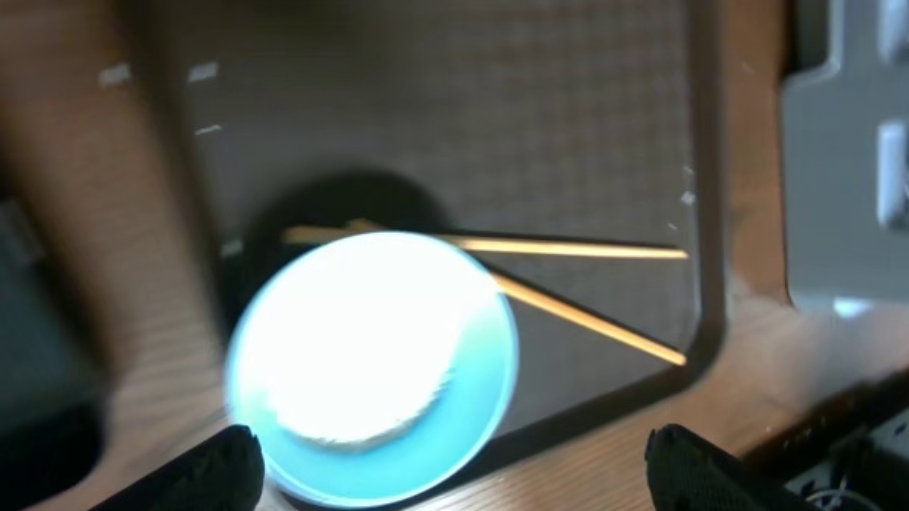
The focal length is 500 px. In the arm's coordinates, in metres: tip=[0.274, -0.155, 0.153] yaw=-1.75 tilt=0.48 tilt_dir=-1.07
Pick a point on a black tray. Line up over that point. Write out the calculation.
Black tray: pixel (498, 117)
Where the gripper would land: (327, 298)
Gap right in the picture ≈ 0.091 m
Gap up in the picture ≈ 0.090 m
Picture right, in the arm's axes = (cos(yaw), sin(yaw)) = (cos(-1.75), sin(-1.75)) = (-0.178, -0.984)
Picture up, in the arm's axes = (-sin(yaw), cos(yaw)) = (0.984, -0.178)
Move = gap right * picture right + gap up * picture up = 0.091 * (-0.178, -0.984) + 0.090 * (0.984, -0.178) = (0.072, -0.106) m
Goal = tip + move = (0.274, -0.155) + (0.072, -0.106) = (0.346, -0.261) m
Length of the move = sqrt(0.072^2 + (-0.106)^2) = 0.128 m
Lined up before moving (within 0.02 m)? 0.128 >= 0.02, so no
